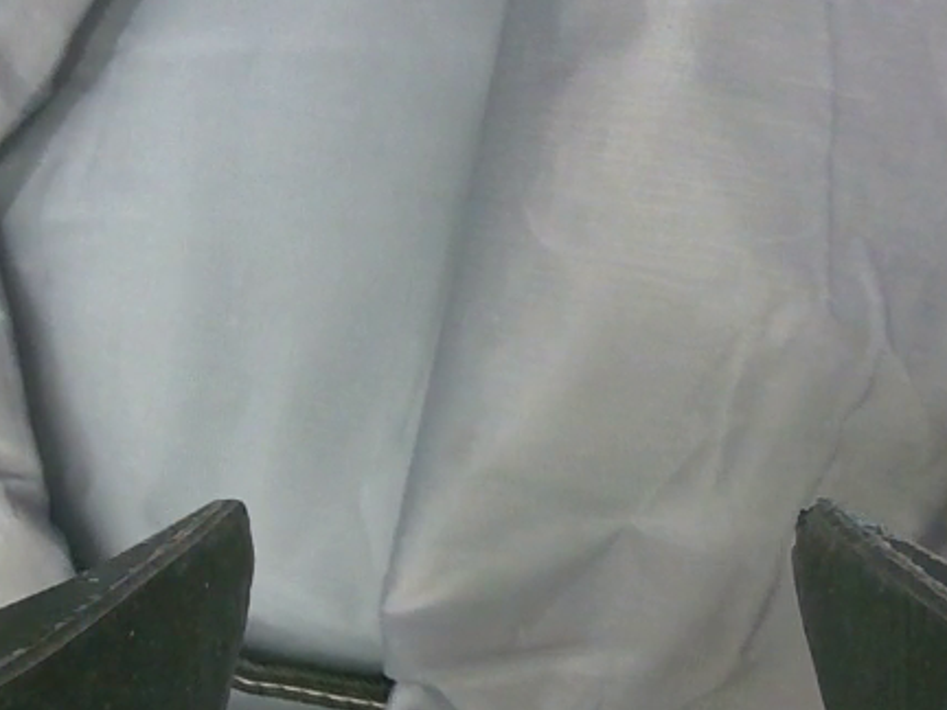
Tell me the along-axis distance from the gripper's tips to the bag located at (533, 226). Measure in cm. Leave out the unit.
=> 7.7
